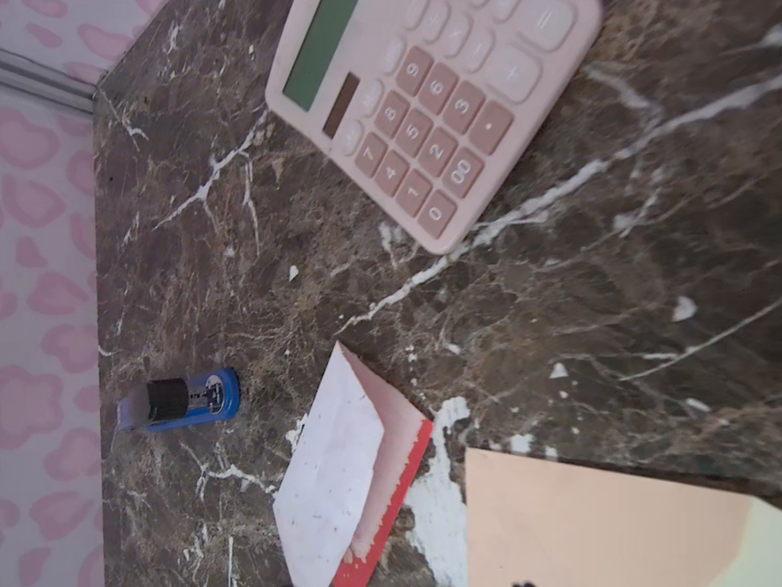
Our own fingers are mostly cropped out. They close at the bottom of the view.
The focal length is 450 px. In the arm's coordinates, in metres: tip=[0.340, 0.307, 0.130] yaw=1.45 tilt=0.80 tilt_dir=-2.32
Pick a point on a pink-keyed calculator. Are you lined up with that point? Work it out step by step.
Pink-keyed calculator: at (435, 41)
Where the gripper would land, going straight down: (582, 437)
Gap right in the image ≈ -0.065 m
Gap up in the image ≈ 0.168 m
Image right, in the arm's axes = (cos(yaw), sin(yaw)) = (cos(1.45), sin(1.45)) = (0.121, 0.993)
Image up, in the arm's axes = (-sin(yaw), cos(yaw)) = (-0.993, 0.121)
Move = gap right * image right + gap up * image up = -0.065 * (0.121, 0.993) + 0.168 * (-0.993, 0.121) = (-0.175, -0.044) m
Target = tip + move = (0.340, 0.307) + (-0.175, -0.044) = (0.165, 0.263) m
Length of the move = sqrt((-0.175)^2 + (-0.044)^2) = 0.180 m
Lined up (within 0.02 m)? 0.180 >= 0.02, so no
